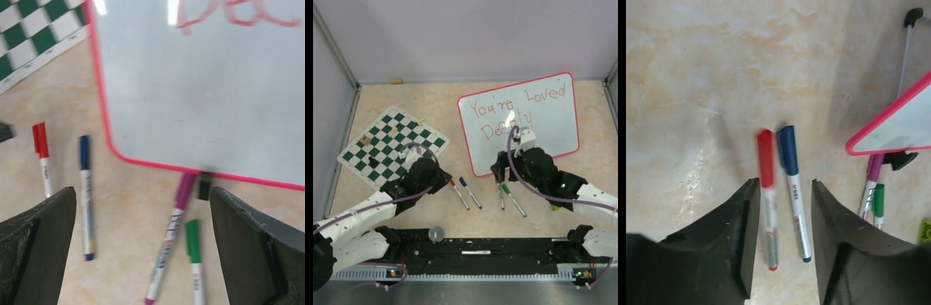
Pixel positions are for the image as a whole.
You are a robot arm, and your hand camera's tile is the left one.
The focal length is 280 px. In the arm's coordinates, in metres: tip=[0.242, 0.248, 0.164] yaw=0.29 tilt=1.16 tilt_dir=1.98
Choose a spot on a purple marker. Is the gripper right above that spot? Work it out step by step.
Purple marker: at (174, 228)
Going straight down, the gripper lands at: (181, 211)
Offset right in the picture ≈ -0.008 m
Offset up in the picture ≈ -0.017 m
Picture right, in the arm's axes = (cos(yaw), sin(yaw)) = (cos(0.29), sin(0.29)) = (0.958, 0.286)
Picture up, in the arm's axes = (-sin(yaw), cos(yaw)) = (-0.286, 0.958)
Move = offset right × picture right + offset up × picture up = -0.008 × (0.958, 0.286) + (-0.017) × (-0.286, 0.958) = (-0.003, -0.019) m
New position = tip + move = (0.242, 0.248) + (-0.003, -0.019) = (0.239, 0.229) m
Distance to move = √((-0.003)² + (-0.019)²) = 0.019 m
Lined up (within 0.02 m)? 0.019 < 0.02, so yes
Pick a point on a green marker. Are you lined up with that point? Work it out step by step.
Green marker: at (193, 244)
Going straight down, the gripper lands at: (181, 211)
Offset right in the picture ≈ 0.010 m
Offset up in the picture ≈ -0.032 m
Picture right, in the arm's axes = (cos(yaw), sin(yaw)) = (cos(0.29), sin(0.29)) = (0.958, 0.286)
Picture up, in the arm's axes = (-sin(yaw), cos(yaw)) = (-0.286, 0.958)
Move = offset right × picture right + offset up × picture up = 0.010 × (0.958, 0.286) + (-0.032) × (-0.286, 0.958) = (0.019, -0.028) m
New position = tip + move = (0.242, 0.248) + (0.019, -0.028) = (0.261, 0.220) m
Distance to move = √(0.019² + (-0.028)²) = 0.034 m
Lined up (within 0.02 m)? 0.034 ≥ 0.02, so no
